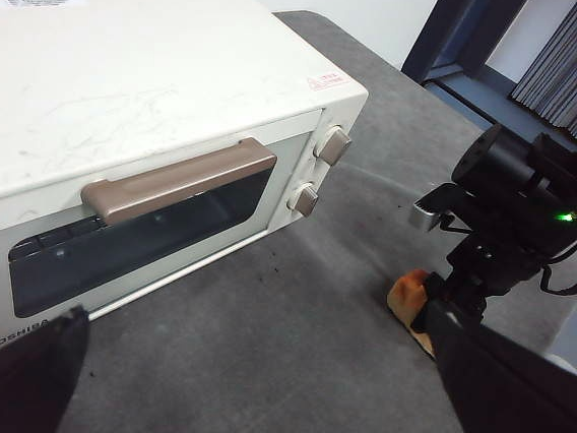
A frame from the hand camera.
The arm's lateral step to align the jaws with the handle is 0.050 m left.
